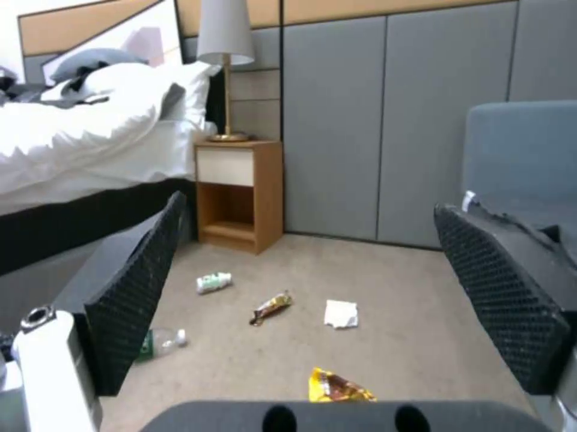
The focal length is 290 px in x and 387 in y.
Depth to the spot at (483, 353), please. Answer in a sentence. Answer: The spot at (483, 353) appears at a camera distance of 836mm.
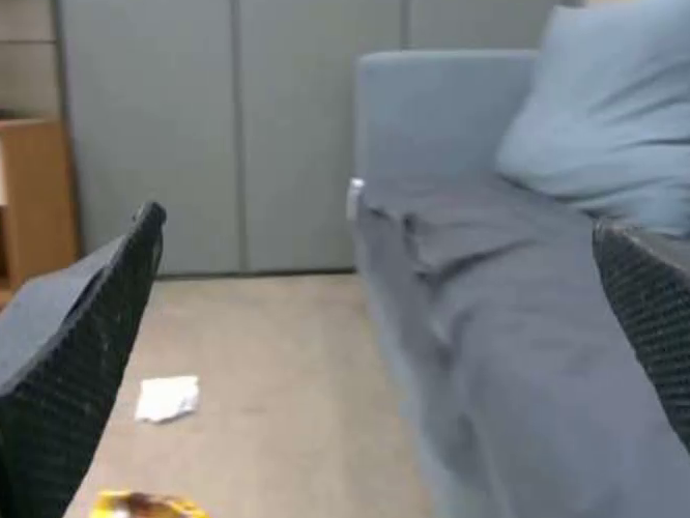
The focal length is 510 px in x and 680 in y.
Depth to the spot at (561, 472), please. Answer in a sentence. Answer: The spot at (561, 472) appears at a camera distance of 351mm.
